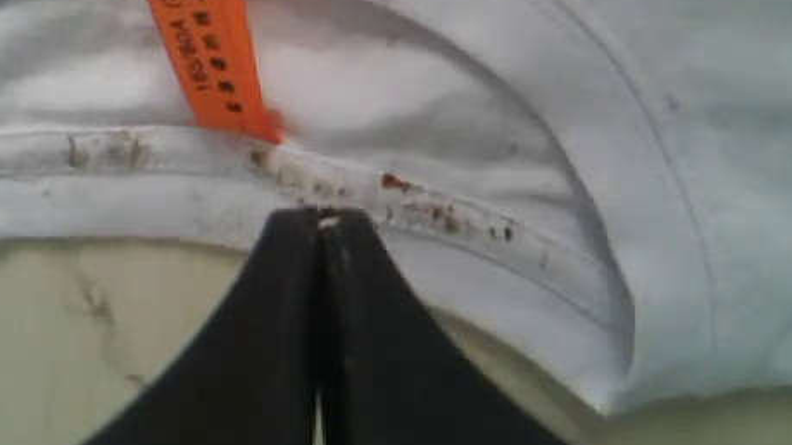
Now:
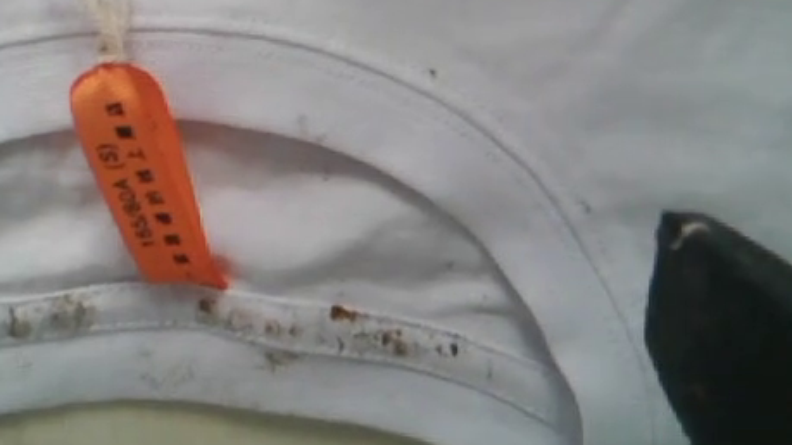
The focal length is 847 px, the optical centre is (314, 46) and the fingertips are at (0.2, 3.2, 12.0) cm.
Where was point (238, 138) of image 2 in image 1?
out of view
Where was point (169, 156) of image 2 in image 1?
[229, 1]
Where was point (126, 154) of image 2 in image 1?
out of view
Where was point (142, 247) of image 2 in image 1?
[197, 91]
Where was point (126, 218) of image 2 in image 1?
[182, 60]
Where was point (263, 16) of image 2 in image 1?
out of view
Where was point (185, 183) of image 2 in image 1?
[243, 32]
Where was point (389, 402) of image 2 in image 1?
[434, 277]
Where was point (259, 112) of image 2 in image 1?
out of view
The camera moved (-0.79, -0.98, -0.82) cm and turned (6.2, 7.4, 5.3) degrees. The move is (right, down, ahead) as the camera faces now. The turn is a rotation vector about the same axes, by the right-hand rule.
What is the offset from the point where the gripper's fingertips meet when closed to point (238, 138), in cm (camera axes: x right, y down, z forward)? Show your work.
In image 1: out of view, so can't triangulate
Estimated depth ≈ 16.7 cm
Right of the camera = (x - centre x) * depth / focal length = (238 - 314) * 16.7 / 847 = -1.5 cm
Down from the camera = (y - centre y) * depth / focal length = (138 - 46) * 16.7 / 847 = 1.8 cm
From the fingertips = (right, down, depth) - fingertips = (-1.5, 1.8, 16.7) - (0.2, 3.2, 12.0) = (-1.7, -1.4, 4.7) cm
Between the fingers? no
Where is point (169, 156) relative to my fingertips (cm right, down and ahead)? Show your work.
In image 1: (229, 1)
Lens distortion: small
With the camera's turn undone = (229, 1) rotated by (-6.2, -7.4, -5.3) degrees = (117, 106)
Disparity in x = 117 - 169 = -52 px
Pixels from centre = 117 - 314 = -197 px
Depth = (focal length * move right - pixels from centre * move ahead) / disparity = (847 * (-0.79) - (-197) * (-0.82)) / (-52) = (-669.13 - 161.54) / (-52) = -830.67 / (-52) = 16.0 cm
Right of the camera = (x - centre x) * depth / focal length = (169 - 314) * 16.0 / 847 = -2.7 cm
Down from the camera = (y - centre y) * depth / focal length = (156 - 46) * 16.0 / 847 = 2.1 cm
From the fingertips = (right, down, depth) - fingertips = (-2.7, 2.1, 16.0) - (0.2, 3.2, 12.0) = (-2.9, -1.1, 4.0) cm
Between the fingers? no
